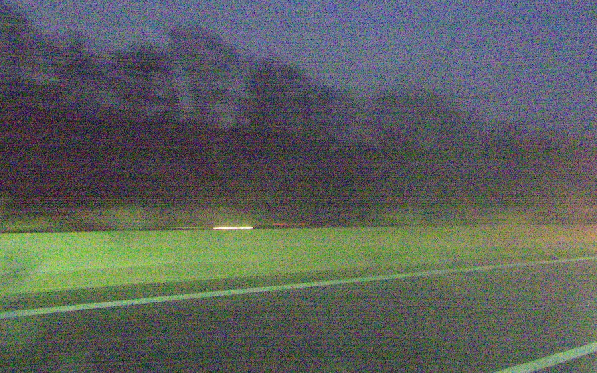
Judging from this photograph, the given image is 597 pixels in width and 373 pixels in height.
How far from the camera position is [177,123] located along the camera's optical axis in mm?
33344

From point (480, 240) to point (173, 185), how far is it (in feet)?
90.3

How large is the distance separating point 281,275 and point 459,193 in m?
46.9

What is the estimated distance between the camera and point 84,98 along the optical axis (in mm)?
30820

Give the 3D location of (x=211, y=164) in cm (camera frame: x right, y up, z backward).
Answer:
(-759, 183, -3486)

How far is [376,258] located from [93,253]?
5948mm

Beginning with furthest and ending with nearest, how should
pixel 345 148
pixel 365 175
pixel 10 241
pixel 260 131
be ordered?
pixel 345 148, pixel 260 131, pixel 365 175, pixel 10 241

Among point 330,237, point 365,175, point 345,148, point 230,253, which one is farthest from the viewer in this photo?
point 345,148

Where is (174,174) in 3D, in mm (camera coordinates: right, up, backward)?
(-10945, 984, -35127)

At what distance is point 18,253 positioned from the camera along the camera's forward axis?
20.4ft

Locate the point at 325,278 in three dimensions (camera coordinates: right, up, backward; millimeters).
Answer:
(518, -1651, -7301)

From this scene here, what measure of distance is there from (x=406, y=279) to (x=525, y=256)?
202 inches

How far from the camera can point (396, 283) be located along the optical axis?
7163 millimetres

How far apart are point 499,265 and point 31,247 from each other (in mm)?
9761

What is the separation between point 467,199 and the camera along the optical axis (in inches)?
1931

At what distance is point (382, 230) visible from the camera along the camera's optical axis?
9.68 meters

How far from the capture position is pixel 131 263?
6.95 m

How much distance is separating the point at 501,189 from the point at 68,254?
185ft

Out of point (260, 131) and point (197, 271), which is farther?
point (260, 131)

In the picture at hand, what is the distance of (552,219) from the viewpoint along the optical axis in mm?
13809

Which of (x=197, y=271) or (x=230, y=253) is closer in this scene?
(x=197, y=271)

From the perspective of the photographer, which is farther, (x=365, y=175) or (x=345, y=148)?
(x=345, y=148)

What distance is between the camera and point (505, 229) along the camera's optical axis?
11.9 m
